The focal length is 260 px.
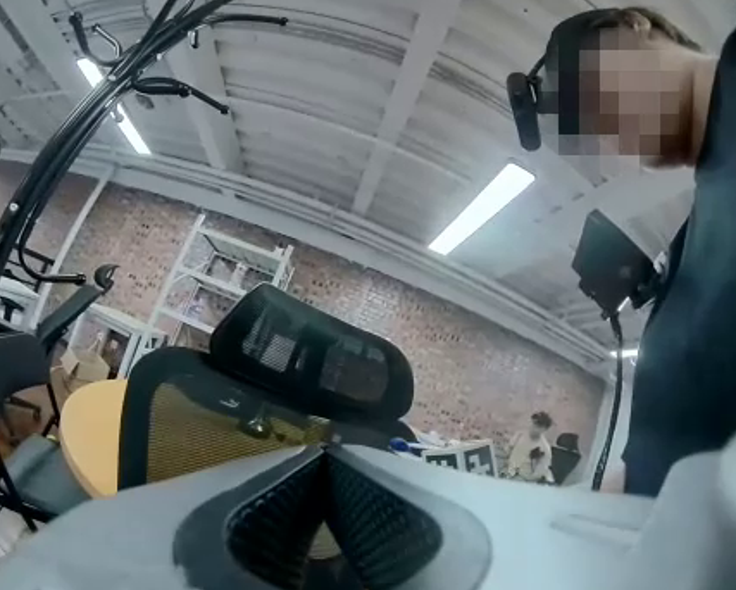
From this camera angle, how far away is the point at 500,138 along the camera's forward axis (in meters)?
1.770

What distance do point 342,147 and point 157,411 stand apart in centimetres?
258.8

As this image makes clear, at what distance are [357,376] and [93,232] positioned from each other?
4231 millimetres

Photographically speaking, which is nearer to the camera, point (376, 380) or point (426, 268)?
point (376, 380)

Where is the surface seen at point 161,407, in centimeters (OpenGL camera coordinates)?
(-28.3, -15.7, -27.1)

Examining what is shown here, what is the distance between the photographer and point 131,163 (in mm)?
2460

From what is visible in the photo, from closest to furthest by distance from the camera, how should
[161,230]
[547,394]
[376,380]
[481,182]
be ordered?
[376,380] < [481,182] < [161,230] < [547,394]

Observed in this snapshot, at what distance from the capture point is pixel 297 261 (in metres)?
2.963

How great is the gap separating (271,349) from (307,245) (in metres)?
2.816

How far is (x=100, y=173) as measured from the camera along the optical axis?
242.2cm

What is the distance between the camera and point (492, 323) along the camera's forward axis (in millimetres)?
3477

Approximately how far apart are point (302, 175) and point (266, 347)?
2913 mm

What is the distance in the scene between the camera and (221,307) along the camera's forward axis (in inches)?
102.78

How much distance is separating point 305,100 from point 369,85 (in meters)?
0.576

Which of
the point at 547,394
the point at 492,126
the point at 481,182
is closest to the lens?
the point at 492,126

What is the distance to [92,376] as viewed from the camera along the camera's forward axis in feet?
4.687

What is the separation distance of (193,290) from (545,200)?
3645mm

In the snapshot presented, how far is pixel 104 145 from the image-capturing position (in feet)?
7.296

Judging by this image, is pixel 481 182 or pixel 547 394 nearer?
pixel 481 182

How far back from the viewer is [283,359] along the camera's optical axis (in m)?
0.377

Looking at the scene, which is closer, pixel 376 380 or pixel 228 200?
pixel 376 380

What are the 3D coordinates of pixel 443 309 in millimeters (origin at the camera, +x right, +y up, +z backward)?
(961, -178, -3326)

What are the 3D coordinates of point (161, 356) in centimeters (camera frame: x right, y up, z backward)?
(-28.5, -8.3, -28.5)
